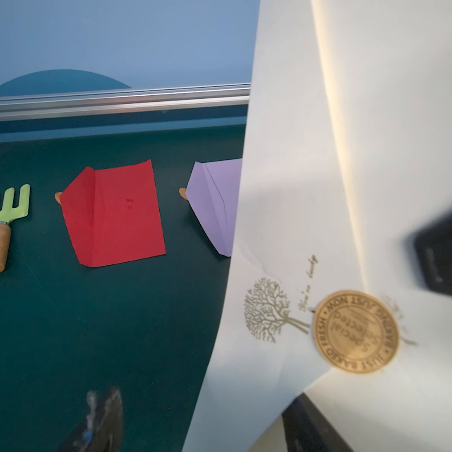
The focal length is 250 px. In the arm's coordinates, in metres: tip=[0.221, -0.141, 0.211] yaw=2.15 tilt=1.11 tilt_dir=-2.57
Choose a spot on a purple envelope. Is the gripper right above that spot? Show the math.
Purple envelope: at (213, 185)
Where the gripper would land: (202, 390)
Gap right in the image: about 0.023 m
Gap up in the image: about 0.339 m
Image right, in the arm's axes = (cos(yaw), sin(yaw)) = (cos(2.15), sin(2.15)) = (-0.547, 0.837)
Image up, in the arm's axes = (-sin(yaw), cos(yaw)) = (-0.837, -0.547)
Move = gap right * image right + gap up * image up = 0.023 * (-0.547, 0.837) + 0.339 * (-0.837, -0.547) = (-0.296, -0.166) m
New position = tip + move = (0.221, -0.141) + (-0.296, -0.166) = (-0.075, -0.307) m
Length of the move = sqrt((-0.296)^2 + (-0.166)^2) = 0.339 m
Lined up (within 0.02 m)? 0.339 >= 0.02, so no
